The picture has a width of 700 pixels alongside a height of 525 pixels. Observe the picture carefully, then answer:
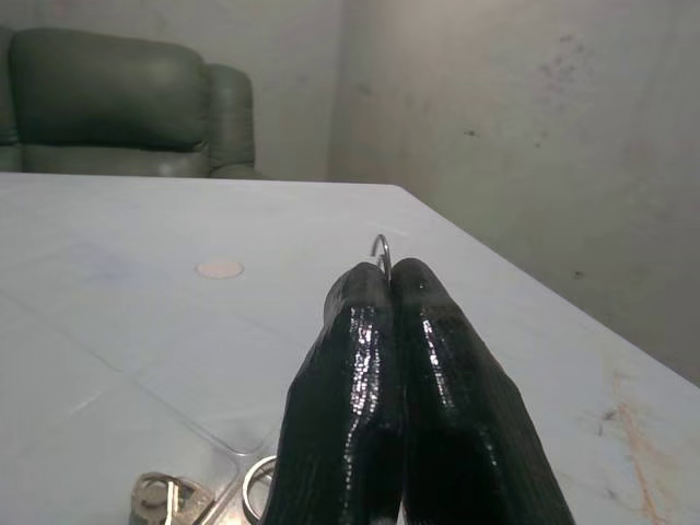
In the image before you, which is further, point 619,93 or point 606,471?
point 619,93

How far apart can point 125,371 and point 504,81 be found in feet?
2.859

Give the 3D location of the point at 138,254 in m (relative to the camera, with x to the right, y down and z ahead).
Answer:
(-0.223, -0.002, 0.472)

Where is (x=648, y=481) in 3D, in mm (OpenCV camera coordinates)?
(181, 136, 266)

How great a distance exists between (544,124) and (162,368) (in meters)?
0.782

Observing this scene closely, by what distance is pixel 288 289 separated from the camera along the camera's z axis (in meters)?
0.438

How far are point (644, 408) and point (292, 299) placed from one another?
0.299m

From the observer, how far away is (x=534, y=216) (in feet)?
2.771

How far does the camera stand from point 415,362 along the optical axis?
0.067m

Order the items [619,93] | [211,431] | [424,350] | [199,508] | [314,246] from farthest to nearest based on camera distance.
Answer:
[619,93], [314,246], [211,431], [199,508], [424,350]

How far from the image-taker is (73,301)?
37.4 centimetres

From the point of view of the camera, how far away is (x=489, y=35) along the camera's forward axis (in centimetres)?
92.7

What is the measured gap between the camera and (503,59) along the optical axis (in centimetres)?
89.5

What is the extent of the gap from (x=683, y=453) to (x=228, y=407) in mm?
299

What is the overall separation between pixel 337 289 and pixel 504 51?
0.952 metres

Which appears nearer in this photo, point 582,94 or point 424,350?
point 424,350

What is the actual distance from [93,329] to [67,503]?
0.160m

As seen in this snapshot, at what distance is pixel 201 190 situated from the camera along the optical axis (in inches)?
32.57

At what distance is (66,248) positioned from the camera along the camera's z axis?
18.24 inches

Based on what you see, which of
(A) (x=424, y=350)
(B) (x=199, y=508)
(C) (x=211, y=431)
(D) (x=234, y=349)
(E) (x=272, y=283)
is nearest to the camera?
(A) (x=424, y=350)

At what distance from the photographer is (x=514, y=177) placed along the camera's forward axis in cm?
87.9

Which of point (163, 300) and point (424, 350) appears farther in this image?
point (163, 300)

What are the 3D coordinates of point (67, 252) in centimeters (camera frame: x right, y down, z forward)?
(-29.0, -0.4, 45.8)
